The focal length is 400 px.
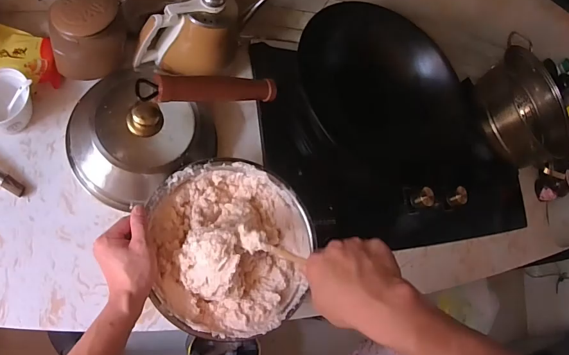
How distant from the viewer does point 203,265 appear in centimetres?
45.9

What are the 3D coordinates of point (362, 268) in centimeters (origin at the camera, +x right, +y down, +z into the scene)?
(7.2, 8.1, 34.8)

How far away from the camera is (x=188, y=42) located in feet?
1.85

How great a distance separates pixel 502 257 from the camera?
75.0 centimetres

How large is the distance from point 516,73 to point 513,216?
0.40 meters

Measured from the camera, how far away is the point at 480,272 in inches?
28.99

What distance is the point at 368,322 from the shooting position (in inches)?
12.70

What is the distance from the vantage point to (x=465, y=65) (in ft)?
2.72

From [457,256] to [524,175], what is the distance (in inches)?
10.89

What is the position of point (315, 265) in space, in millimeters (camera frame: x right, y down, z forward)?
(31, 84, 374)

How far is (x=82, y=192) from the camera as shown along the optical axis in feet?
1.73

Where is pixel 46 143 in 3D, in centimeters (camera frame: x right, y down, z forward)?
(-35.9, -4.9, 52.1)

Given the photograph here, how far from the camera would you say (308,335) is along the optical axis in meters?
1.22

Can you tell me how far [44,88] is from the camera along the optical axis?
0.54 meters
